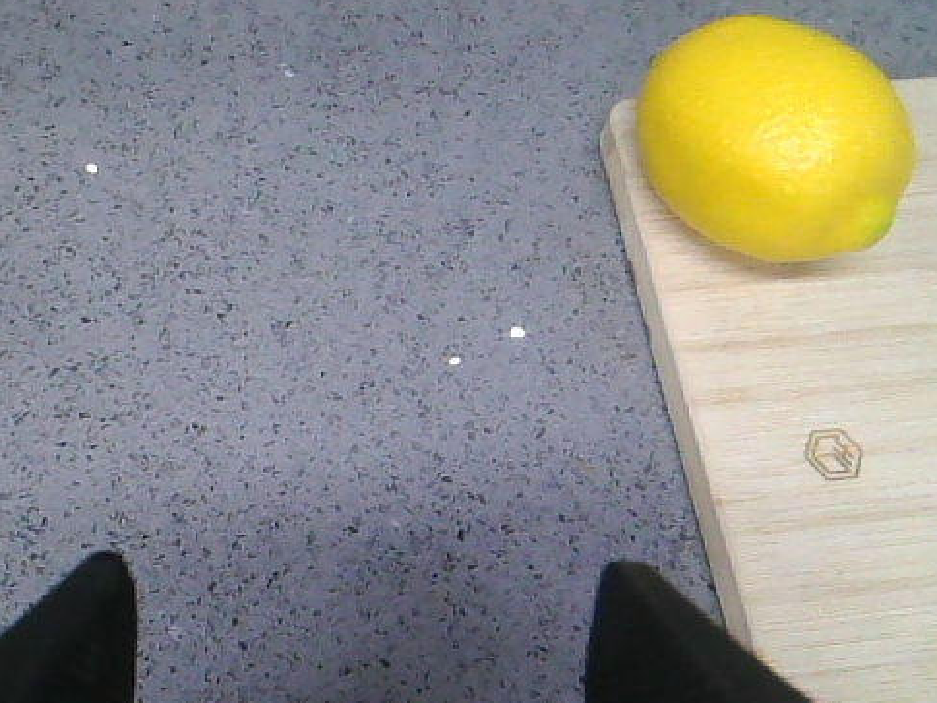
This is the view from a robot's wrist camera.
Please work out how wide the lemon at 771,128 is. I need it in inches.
About 3.2 in, judging by the image.
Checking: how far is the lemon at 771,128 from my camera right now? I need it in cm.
Close to 27.1 cm.
